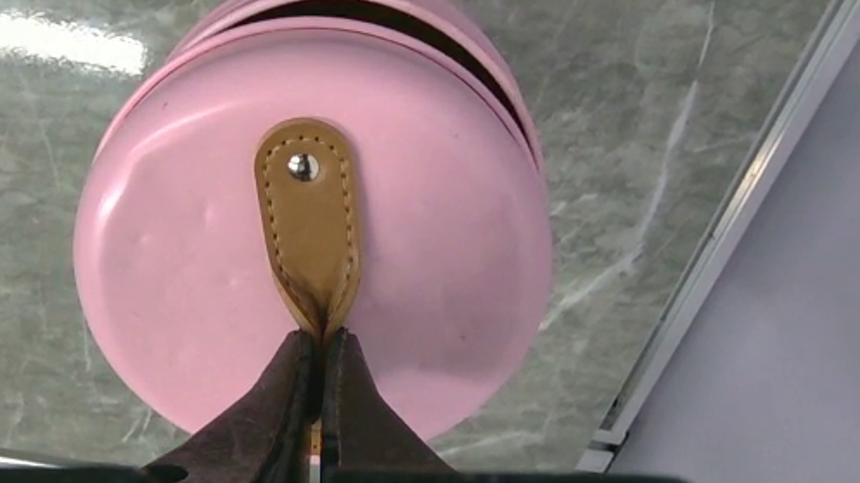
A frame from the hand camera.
1. I'm curious how long the tan leather strap at (305, 160) is. Use metres.
Probably 0.045 metres.
2. width check, the tan leather strap at (305, 160) vs 0.04 metres: is it wider
(yes/no)
No.
3. Estimate how far from the lens the pink lid at (186, 312) is. Use metres.
Estimated at 0.148 metres.
